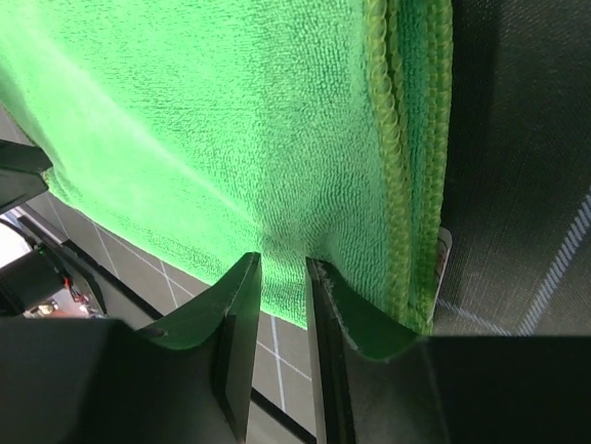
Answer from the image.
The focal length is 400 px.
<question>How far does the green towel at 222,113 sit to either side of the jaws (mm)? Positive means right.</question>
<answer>-20</answer>
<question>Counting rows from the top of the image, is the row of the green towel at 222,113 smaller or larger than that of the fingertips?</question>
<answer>smaller</answer>
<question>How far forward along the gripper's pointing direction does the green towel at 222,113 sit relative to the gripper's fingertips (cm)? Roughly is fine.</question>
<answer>3</answer>
